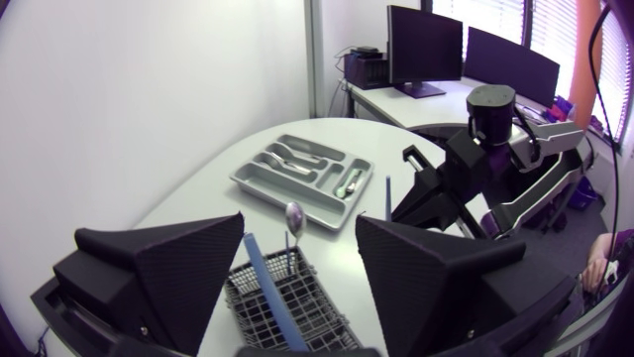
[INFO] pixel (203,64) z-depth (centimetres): 68.1
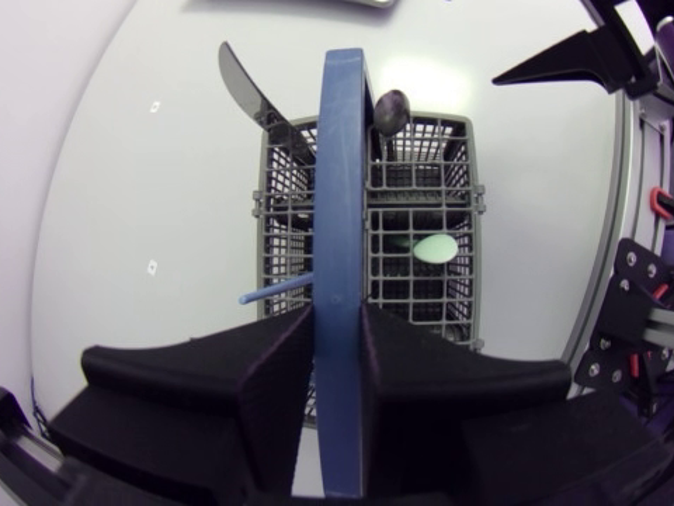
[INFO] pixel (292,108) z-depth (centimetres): 33.9
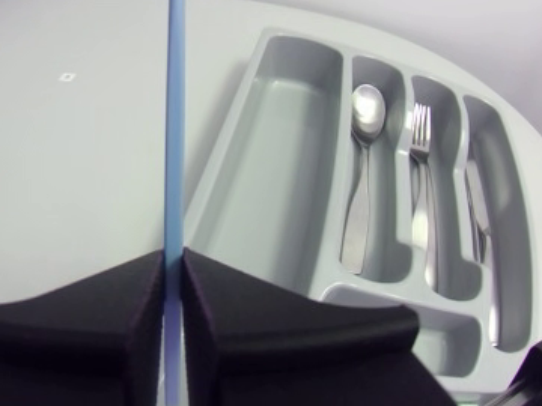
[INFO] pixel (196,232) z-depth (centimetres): 20.0
